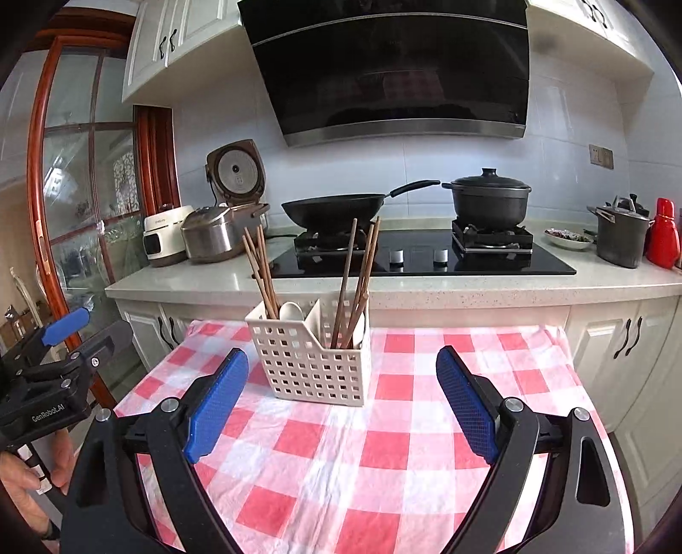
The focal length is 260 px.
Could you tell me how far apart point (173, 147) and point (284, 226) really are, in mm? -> A string stretched from point (173, 147) to point (284, 226) would measure 839 millimeters.
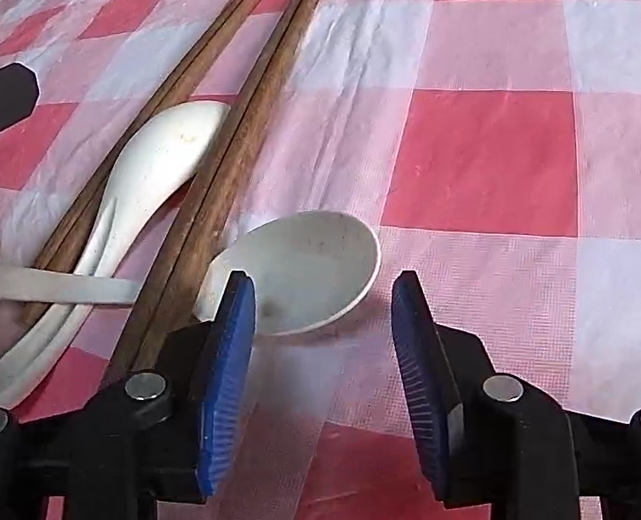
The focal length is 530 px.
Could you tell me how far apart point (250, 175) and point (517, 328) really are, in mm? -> A string stretched from point (250, 175) to point (517, 328) would measure 101 millimeters.
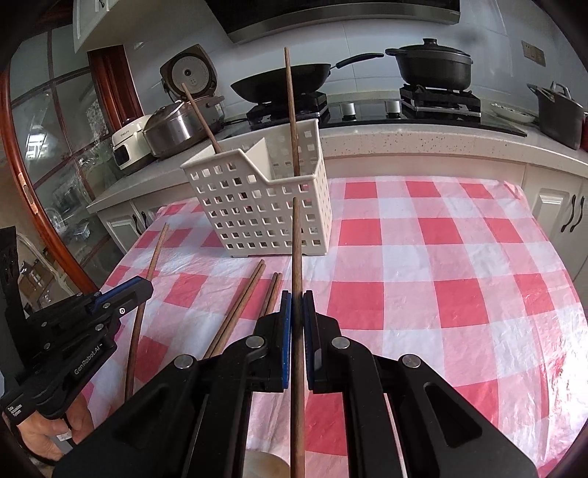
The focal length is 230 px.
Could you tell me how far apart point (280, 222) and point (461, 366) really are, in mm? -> A string stretched from point (280, 222) to point (461, 366) would measure 239 millimeters.
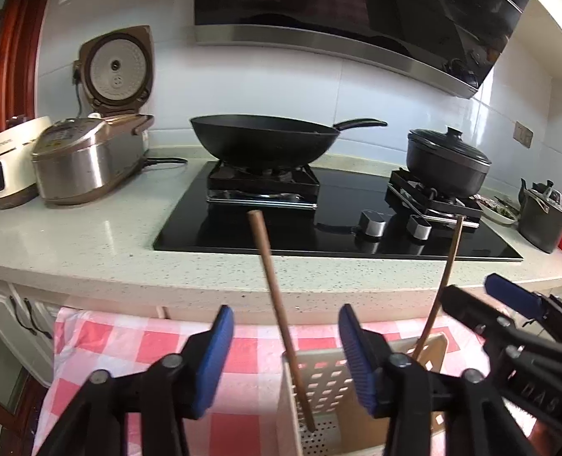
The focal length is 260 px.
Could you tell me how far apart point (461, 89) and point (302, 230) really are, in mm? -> A string stretched from point (461, 89) to point (302, 230) would measure 783 millimeters.
